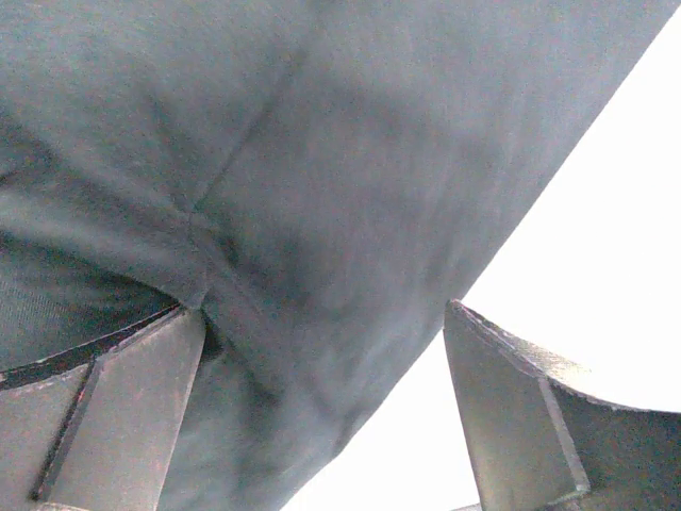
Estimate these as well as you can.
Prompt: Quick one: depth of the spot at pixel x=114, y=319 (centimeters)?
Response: 12.2 centimeters.

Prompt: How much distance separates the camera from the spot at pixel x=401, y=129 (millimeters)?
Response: 148 millimeters.

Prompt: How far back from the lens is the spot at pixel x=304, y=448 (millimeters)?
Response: 199 millimeters.

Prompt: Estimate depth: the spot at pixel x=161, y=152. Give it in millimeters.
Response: 116 millimeters.

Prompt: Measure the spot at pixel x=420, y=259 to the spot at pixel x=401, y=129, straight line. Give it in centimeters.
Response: 6.0 centimeters.

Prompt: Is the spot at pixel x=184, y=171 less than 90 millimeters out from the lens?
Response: No.

